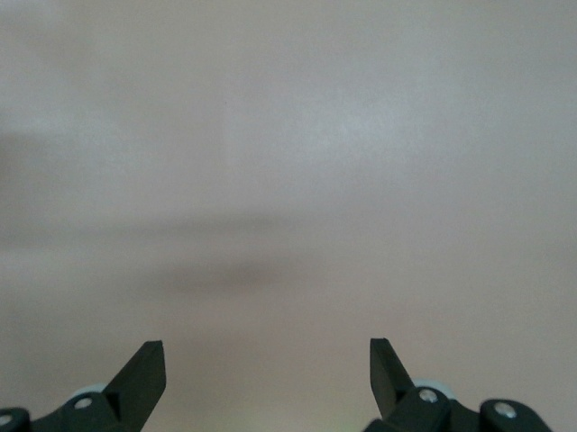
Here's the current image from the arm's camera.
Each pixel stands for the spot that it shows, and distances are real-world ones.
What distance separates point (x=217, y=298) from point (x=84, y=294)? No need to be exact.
25 cm.

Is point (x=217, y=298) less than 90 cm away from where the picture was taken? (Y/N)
Y.

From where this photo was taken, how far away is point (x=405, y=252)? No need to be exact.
61 cm.

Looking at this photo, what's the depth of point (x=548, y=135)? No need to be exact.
58 cm.

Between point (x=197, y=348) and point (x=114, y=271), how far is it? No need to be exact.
21 cm.

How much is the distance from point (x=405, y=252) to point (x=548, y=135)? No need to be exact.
31 cm.

